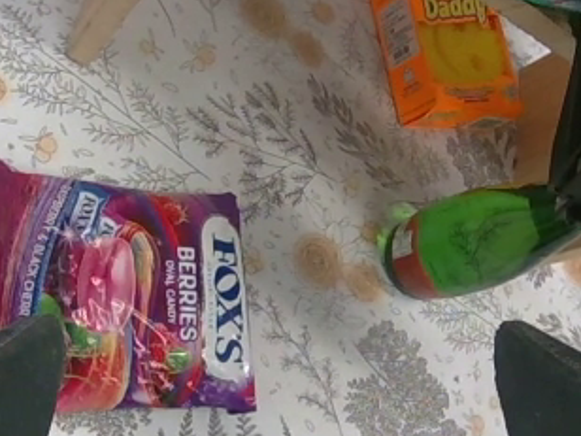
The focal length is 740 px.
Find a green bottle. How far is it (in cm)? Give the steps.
Location: (459, 246)
Edges: (466, 193), (493, 286)
Size in the image = sqrt((493 - 466)^2 + (286 - 193)^2) = 97 px
Real size ≈ 6.2 cm
Distance = focal length * real size / size in the image = 740 * 6.2 / 97 = 47.3 cm
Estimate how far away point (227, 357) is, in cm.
42.2
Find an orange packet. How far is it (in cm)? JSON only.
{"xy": [451, 72], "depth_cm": 56.7}
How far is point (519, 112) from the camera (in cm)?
61.1
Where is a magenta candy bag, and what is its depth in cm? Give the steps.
Location: (140, 268)
Edges: (117, 187), (117, 406)
Size in the image = 406 - 187 = 219 px
Real size ≈ 11.8 cm
Distance = focal length * real size / size in the image = 740 * 11.8 / 219 = 39.9 cm
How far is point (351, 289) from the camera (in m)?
0.52
